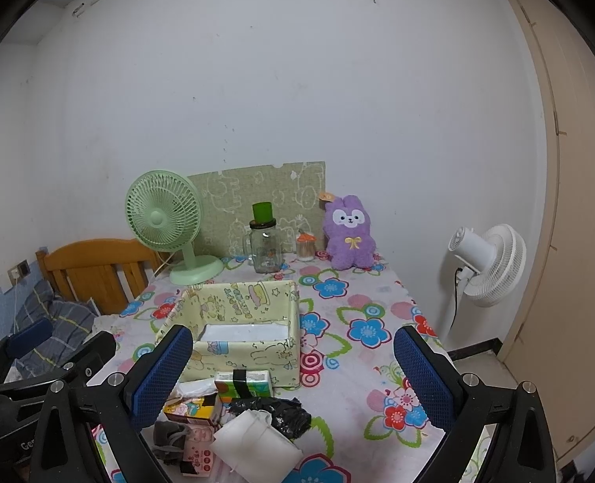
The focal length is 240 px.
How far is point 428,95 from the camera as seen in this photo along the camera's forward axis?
2.023 feet

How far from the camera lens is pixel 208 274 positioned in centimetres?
65.9

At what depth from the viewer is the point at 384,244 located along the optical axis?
790mm

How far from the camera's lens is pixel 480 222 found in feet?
2.493

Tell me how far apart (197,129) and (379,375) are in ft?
2.582

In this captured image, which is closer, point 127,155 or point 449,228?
point 127,155

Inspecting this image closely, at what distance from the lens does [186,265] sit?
0.672 meters

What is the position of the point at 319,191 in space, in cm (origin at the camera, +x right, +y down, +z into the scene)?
(6.6, -15.3, 73.4)

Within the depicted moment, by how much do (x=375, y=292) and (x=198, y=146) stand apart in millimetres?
661

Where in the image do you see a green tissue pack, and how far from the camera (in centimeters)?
(244,384), 26.3 centimeters

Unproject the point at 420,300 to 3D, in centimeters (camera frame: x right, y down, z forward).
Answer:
(49.8, 23.1, 86.7)

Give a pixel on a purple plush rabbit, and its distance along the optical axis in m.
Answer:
(348, 235), 0.643 m

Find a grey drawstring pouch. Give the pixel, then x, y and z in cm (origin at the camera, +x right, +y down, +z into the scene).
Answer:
(169, 437), at (-16.1, 24.3, 19.7)

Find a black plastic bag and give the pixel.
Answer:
(275,413)

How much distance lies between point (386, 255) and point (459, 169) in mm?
424

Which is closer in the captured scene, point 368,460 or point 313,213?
point 368,460

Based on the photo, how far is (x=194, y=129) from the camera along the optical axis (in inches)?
25.93

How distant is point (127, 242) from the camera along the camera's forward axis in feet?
2.425

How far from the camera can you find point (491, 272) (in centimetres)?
57.3

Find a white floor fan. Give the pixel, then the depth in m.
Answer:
(488, 264), 0.591 m

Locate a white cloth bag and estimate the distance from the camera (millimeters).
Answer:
(252, 447), 182 millimeters

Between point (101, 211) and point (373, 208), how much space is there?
1019 mm

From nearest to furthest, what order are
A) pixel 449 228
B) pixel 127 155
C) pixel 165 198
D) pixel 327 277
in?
pixel 165 198 → pixel 327 277 → pixel 127 155 → pixel 449 228
